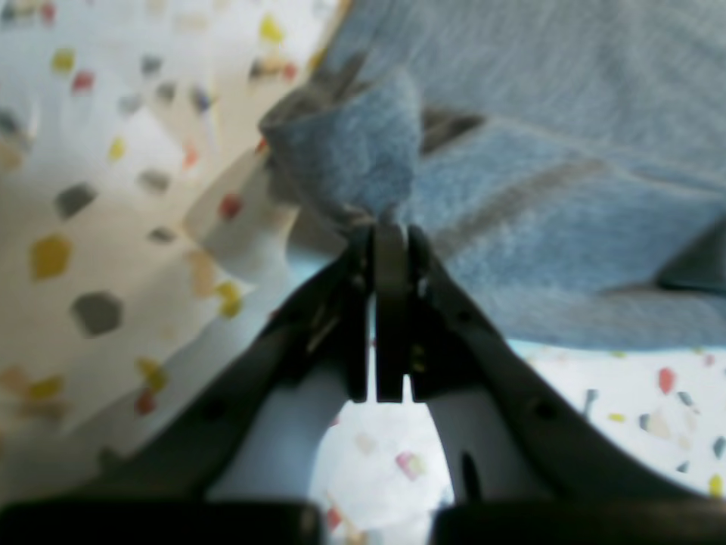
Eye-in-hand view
[request] So how far away from us is the spot at pixel (x=126, y=172) in this picture? No need to be exact. Tell me briefly.
[reply] 0.15 m, roughly.
[request] i need the depth for the spot at pixel (x=548, y=308)
No need to be exact. Tell me briefly.
[reply] Maybe 0.18 m.
[request] What's the z-distance of the spot at pixel (x=20, y=396) from the camera? No need to be exact. Tell me briefly.
[reply] 0.13 m, roughly.
[request] I'd like to know which is nearer the camera: the spot at pixel (x=686, y=213) or the spot at pixel (x=229, y=103). Tell me briefly.
[reply] The spot at pixel (x=229, y=103), by the look of it.
[request] What distance separates the spot at pixel (x=429, y=459) from the camera? No need to be exact. Tell me briefly.
[reply] Close to 0.16 m.
